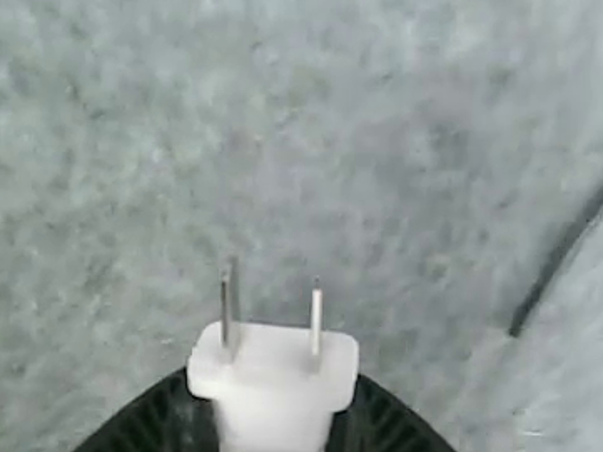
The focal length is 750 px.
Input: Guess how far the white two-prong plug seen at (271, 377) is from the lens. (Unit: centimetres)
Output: Roughly 11 centimetres.
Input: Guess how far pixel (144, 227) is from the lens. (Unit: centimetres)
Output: Roughly 16 centimetres.
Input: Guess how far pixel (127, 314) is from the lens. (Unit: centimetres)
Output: Roughly 16 centimetres.
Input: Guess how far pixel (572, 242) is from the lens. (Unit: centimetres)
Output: Roughly 19 centimetres.
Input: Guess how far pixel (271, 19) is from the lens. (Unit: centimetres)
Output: Roughly 15 centimetres.
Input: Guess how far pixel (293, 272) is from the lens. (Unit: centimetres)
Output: Roughly 17 centimetres.
